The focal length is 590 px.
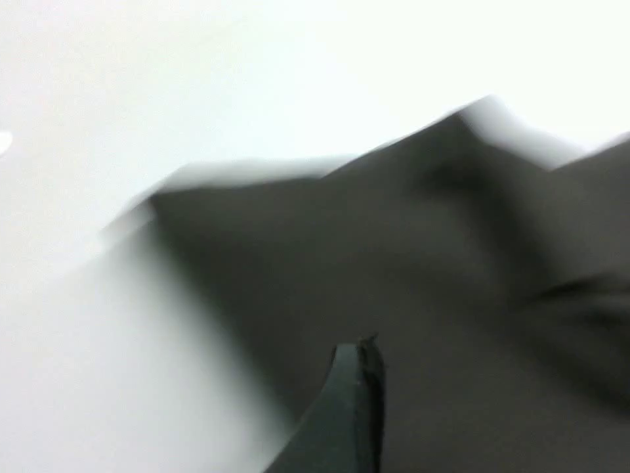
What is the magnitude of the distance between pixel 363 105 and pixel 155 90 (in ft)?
0.370

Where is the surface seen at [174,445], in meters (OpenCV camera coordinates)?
(-0.065, 0.096, 0.274)

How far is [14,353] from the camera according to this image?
26.7 cm

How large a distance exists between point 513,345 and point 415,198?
92 mm

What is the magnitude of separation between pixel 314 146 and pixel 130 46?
0.353 feet

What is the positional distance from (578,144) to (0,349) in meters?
0.333

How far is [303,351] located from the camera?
0.952 ft

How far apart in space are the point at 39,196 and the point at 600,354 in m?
0.290

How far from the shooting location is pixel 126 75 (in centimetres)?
30.8

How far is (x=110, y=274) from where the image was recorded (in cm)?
28.3

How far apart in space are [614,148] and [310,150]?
18.5 cm

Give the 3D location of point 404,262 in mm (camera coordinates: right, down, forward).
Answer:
(47, 13, 307)

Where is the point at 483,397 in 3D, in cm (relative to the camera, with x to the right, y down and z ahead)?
(8.4, 8.1, 29.5)

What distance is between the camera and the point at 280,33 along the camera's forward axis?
33.4cm

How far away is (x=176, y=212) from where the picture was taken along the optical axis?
296mm

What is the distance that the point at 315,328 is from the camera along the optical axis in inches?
11.53

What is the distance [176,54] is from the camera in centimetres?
31.7

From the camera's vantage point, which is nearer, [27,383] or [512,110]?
[27,383]

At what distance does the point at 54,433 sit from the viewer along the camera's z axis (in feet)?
0.867
